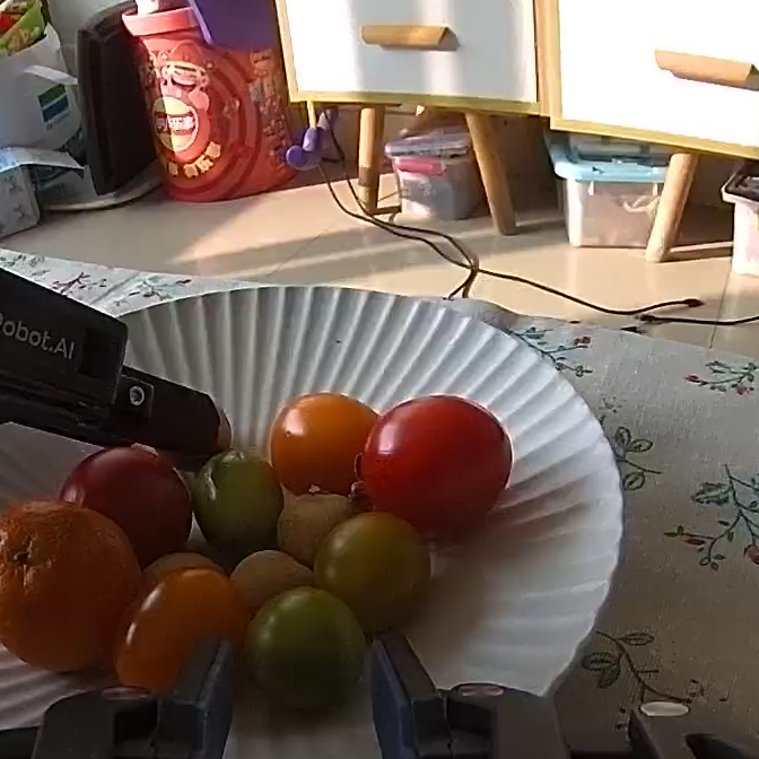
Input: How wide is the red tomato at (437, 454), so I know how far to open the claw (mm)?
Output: 35
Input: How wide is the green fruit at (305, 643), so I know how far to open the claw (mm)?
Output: 26
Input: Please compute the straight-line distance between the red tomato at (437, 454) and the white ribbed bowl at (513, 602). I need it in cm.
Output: 3.9
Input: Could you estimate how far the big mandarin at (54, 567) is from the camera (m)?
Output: 0.181
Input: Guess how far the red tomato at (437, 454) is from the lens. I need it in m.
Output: 0.197
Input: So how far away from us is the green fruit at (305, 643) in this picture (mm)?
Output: 171
